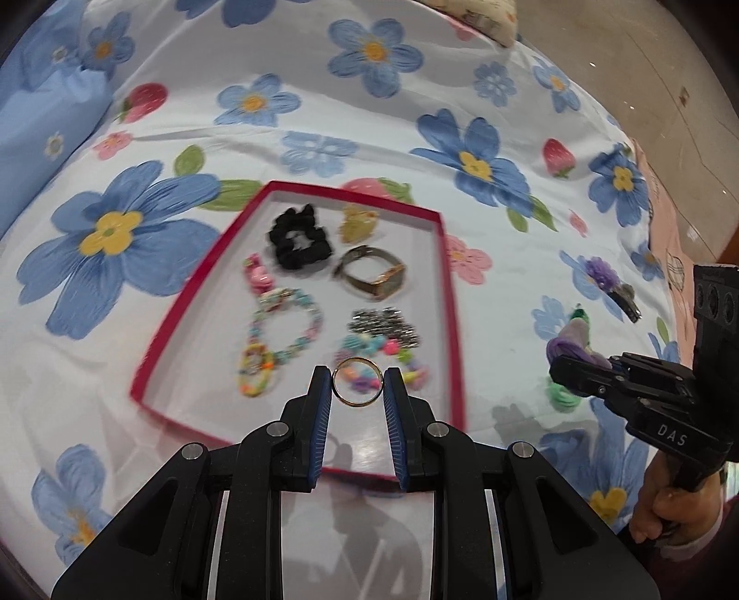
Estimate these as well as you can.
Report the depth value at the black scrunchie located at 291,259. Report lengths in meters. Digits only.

0.249

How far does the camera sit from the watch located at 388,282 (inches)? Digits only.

9.6

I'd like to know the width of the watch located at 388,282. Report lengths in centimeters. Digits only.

6.3

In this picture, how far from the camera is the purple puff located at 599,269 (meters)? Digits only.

0.381

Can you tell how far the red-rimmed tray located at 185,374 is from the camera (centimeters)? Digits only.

17.3

